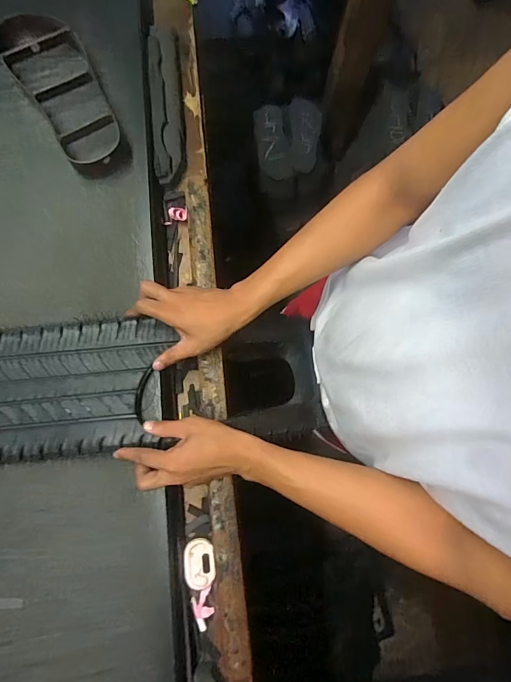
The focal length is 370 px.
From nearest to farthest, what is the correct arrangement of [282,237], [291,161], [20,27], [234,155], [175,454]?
[175,454] → [20,27] → [291,161] → [282,237] → [234,155]

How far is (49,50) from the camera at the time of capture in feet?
1.793

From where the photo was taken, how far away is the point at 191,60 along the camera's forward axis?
2.165 ft

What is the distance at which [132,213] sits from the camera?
0.545 m

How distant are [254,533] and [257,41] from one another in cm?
200.9

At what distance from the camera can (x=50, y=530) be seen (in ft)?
1.560

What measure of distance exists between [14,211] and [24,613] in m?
0.535

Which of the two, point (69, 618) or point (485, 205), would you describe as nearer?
point (485, 205)

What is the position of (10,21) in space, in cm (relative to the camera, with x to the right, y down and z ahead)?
(-35.8, -46.6, 53.6)

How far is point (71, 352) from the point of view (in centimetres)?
48.5

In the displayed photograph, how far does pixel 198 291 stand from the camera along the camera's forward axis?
490 millimetres

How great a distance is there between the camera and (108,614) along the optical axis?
459mm

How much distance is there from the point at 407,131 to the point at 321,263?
1.185m

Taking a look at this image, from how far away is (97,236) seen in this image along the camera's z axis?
0.539m

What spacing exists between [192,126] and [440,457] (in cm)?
62.6

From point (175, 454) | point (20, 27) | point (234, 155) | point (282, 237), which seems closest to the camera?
point (175, 454)

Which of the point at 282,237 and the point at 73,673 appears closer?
the point at 73,673

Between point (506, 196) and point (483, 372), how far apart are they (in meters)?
0.105

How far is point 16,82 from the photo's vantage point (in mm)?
541

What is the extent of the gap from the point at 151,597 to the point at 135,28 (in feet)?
2.706

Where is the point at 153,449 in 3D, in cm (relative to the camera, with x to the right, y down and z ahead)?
(-12.5, 13.3, 45.1)

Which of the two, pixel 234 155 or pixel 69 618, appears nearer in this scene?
pixel 69 618

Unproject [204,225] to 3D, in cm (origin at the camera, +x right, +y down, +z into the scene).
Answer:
(-7.9, -17.7, 56.9)
